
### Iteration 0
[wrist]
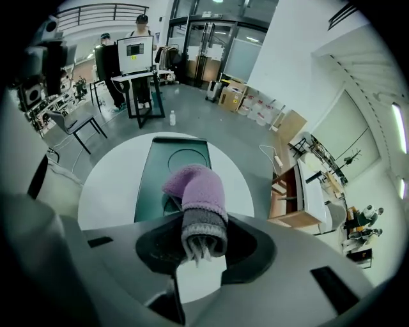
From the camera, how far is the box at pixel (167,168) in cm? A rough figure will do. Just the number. 19
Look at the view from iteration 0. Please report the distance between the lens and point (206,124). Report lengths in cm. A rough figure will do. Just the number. 163
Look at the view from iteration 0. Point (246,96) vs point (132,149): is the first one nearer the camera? no

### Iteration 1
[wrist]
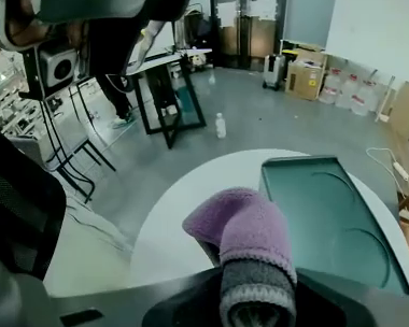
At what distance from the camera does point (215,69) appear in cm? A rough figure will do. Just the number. 378
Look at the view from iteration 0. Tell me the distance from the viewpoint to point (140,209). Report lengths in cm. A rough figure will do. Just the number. 13

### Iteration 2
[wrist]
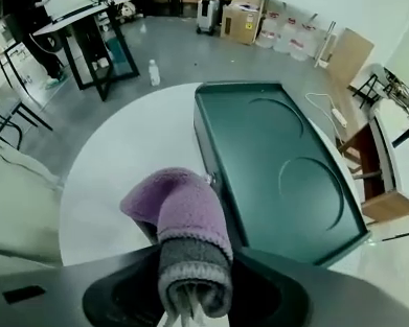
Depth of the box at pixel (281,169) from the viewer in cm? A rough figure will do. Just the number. 16
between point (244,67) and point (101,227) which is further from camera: point (244,67)

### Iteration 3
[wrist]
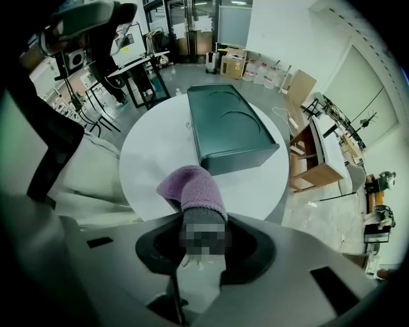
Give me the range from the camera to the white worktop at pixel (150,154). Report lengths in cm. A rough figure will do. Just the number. 24
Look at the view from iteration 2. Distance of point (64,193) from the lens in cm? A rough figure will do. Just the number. 19
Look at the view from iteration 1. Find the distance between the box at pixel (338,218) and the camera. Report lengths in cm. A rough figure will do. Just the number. 15
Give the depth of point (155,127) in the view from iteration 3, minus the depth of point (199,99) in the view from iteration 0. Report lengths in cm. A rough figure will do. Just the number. -204
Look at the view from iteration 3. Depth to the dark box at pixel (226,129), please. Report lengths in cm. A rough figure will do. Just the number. 17
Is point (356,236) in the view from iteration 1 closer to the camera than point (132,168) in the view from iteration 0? yes
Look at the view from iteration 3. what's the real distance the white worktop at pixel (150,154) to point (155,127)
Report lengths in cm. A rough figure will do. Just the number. 10
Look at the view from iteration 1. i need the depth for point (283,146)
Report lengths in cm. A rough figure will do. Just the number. 137
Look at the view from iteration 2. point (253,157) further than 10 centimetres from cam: yes
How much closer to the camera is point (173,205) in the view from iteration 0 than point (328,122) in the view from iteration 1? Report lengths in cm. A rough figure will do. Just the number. 144
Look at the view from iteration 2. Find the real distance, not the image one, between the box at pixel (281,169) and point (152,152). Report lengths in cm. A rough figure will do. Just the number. 18
